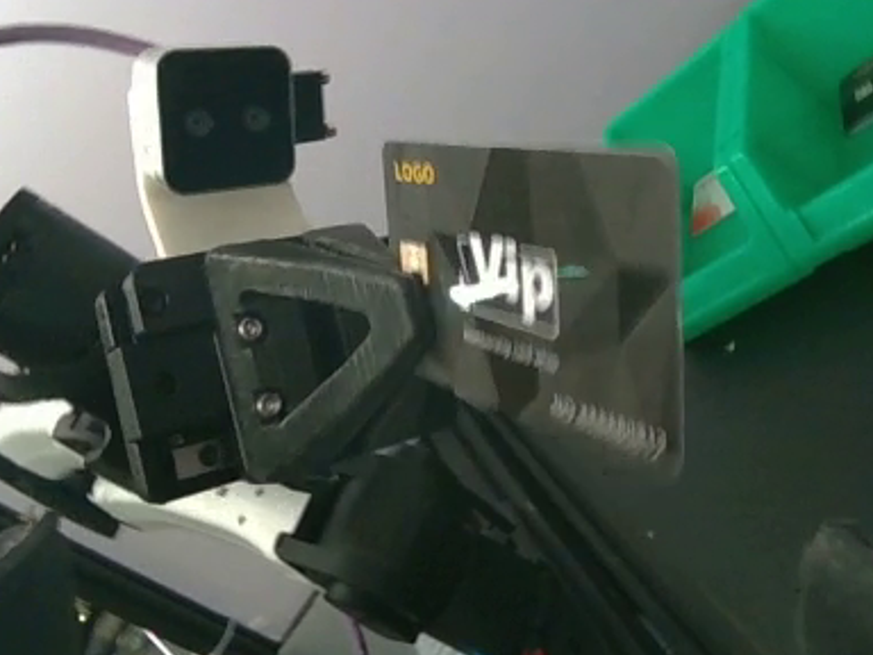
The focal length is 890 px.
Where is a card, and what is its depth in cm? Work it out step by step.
Pixel: (544, 251)
Edge pixels: (533, 151), (533, 433)
Size in pixels = 433 − 151 = 282 px
Real size ≈ 5.4 cm
Depth = focal length × real size / size in pixels = 890 × 5.4 / 282 = 17.0 cm
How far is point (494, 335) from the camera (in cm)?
17.9
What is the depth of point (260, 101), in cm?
26.8
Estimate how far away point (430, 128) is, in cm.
76.9
